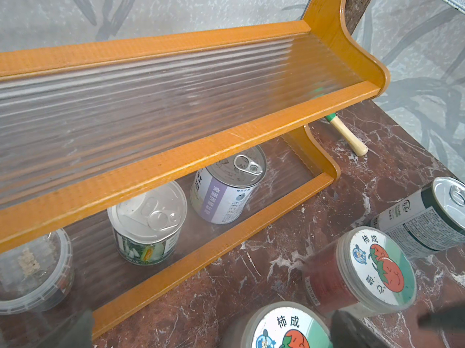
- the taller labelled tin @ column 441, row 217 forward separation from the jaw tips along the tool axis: 6.8 inches
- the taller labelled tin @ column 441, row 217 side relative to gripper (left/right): right
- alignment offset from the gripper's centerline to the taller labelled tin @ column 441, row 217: right: 10.5 inches; down: 2.7 inches
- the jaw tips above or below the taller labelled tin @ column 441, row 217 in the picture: below
